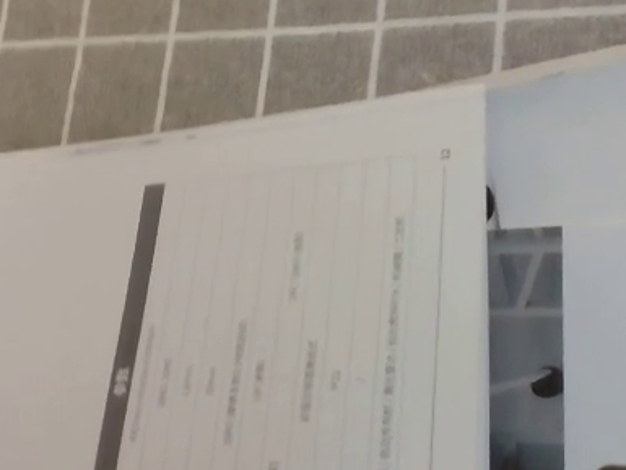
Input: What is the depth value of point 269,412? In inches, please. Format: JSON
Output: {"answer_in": 11.9}
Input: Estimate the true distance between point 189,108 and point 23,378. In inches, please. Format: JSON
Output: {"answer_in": 4.8}
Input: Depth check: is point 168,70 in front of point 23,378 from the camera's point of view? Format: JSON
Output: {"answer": false}
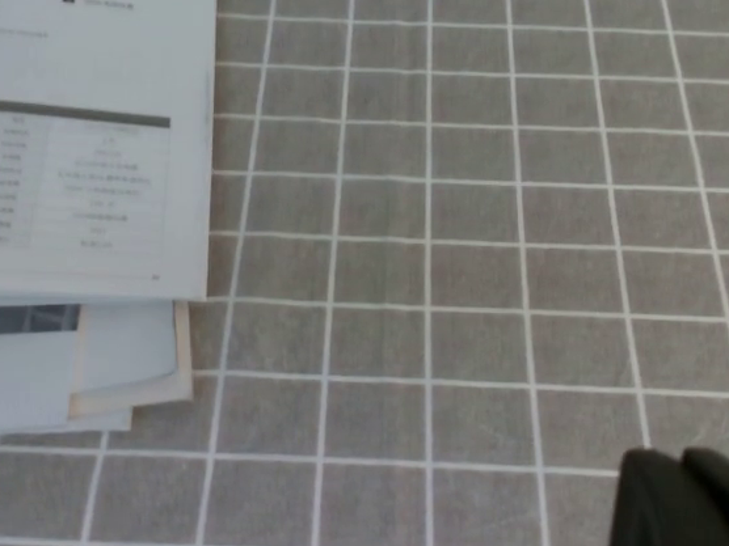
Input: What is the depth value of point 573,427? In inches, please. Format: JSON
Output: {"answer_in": 14.1}
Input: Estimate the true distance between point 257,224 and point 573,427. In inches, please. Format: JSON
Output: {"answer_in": 7.3}
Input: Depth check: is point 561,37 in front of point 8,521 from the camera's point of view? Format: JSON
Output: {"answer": false}
